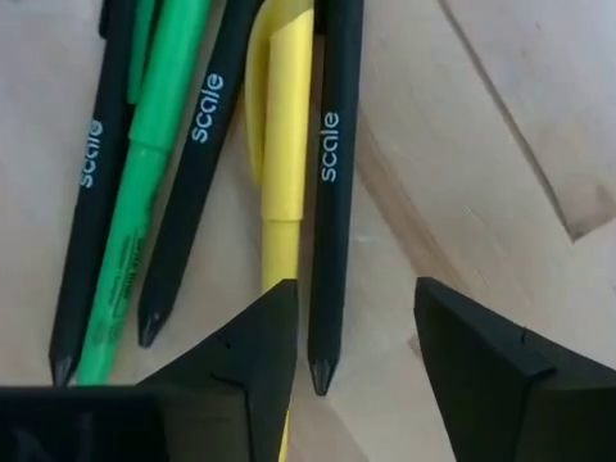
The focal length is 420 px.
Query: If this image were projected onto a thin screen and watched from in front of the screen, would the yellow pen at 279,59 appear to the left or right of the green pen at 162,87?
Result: right
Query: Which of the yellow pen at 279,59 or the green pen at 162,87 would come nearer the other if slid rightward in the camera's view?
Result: the green pen
